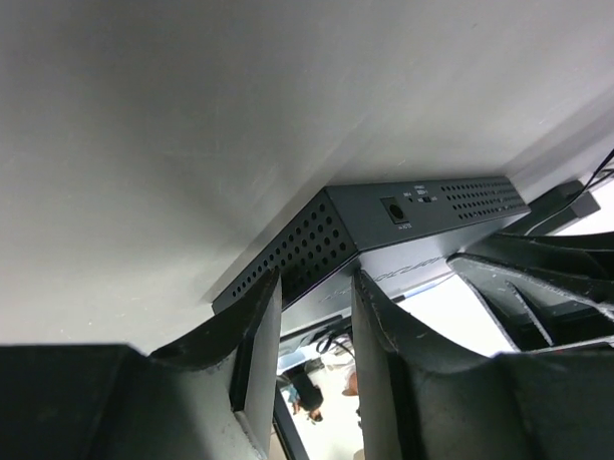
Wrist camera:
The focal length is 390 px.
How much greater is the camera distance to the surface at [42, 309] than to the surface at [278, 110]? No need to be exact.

3 centimetres

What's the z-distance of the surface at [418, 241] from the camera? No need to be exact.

15 centimetres

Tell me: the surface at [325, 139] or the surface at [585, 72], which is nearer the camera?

the surface at [325, 139]

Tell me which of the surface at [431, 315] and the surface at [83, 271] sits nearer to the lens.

the surface at [83, 271]

